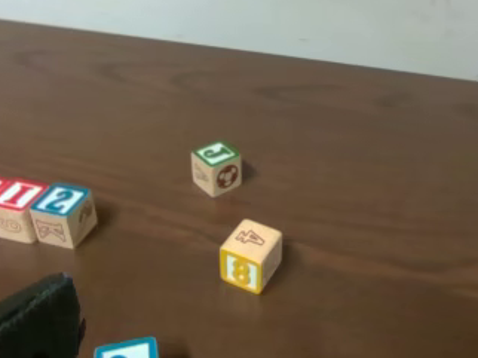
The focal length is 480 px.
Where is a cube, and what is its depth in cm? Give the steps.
Location: (215, 158)
Edge pixels: (194, 177), (241, 159)
Apparent size = √((241 - 194)² + (177 - 159)²) = 50 px
Actual size ≈ 4.2 cm
Depth = focal length × actual size / apparent size = 480 × 4.2 / 50 = 40.3 cm
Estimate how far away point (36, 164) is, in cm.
40.8
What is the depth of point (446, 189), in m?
0.418
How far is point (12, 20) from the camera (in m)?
0.681
